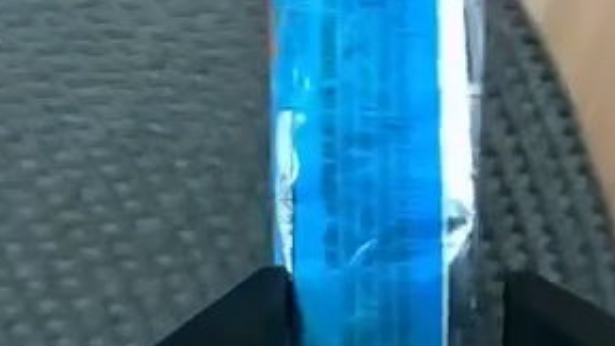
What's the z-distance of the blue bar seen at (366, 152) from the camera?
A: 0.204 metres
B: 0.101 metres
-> B
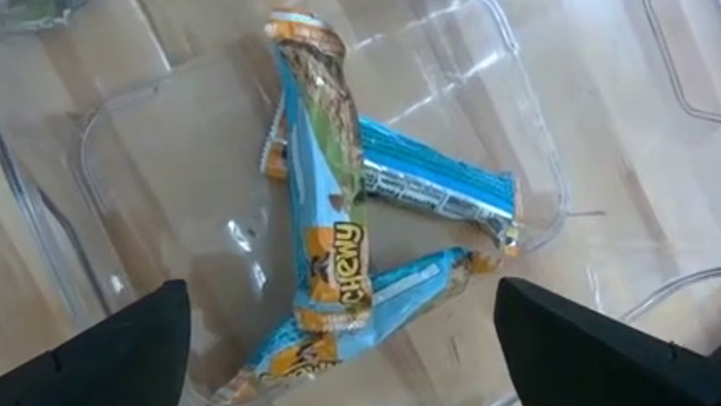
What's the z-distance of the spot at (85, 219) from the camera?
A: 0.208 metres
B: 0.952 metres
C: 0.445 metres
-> A
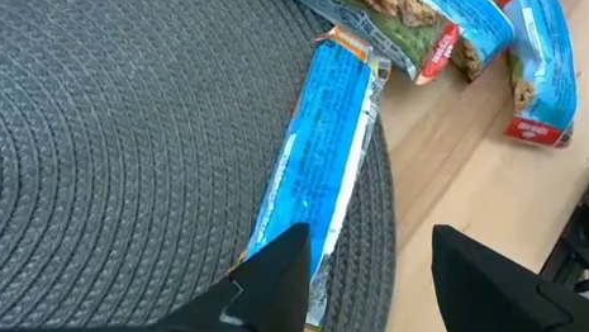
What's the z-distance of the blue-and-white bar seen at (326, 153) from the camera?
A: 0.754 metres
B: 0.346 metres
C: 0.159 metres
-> C
